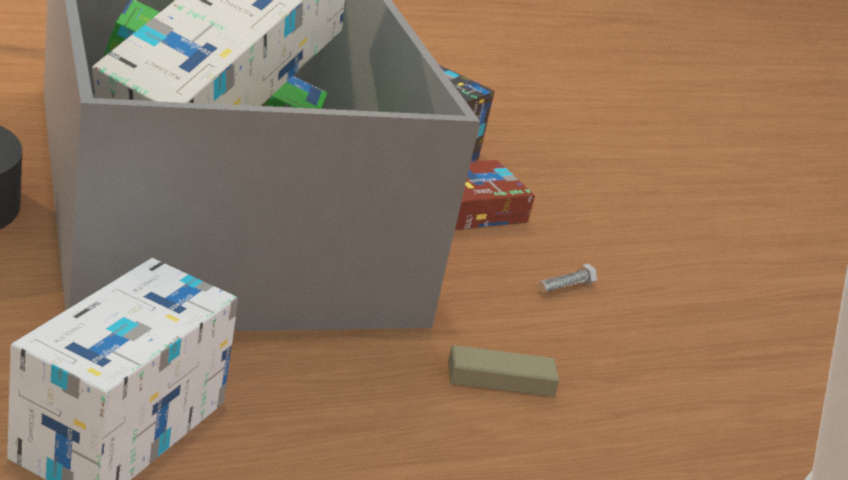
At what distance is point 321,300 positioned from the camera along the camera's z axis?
87.3cm

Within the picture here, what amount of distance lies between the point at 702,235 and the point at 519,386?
347 mm

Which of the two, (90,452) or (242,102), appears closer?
(90,452)

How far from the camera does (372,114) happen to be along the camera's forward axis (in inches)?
31.87

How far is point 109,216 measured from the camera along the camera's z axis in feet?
2.590

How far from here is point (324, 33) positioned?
39.05 inches

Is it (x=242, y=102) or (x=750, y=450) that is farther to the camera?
(x=242, y=102)

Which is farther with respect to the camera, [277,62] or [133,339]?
[277,62]

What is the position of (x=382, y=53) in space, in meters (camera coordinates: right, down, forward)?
(-0.034, -0.152, 1.008)

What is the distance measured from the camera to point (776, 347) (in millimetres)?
986

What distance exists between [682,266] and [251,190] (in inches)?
17.01

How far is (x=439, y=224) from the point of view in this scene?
0.868m

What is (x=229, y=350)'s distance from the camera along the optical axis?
772 mm

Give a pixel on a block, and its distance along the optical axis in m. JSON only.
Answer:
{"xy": [503, 371], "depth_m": 0.856}

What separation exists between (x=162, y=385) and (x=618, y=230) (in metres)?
0.524

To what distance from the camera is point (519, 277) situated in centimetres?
100.4

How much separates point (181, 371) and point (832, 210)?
0.760m

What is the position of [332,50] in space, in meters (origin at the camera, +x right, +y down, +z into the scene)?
(-0.085, -0.176, 1.148)
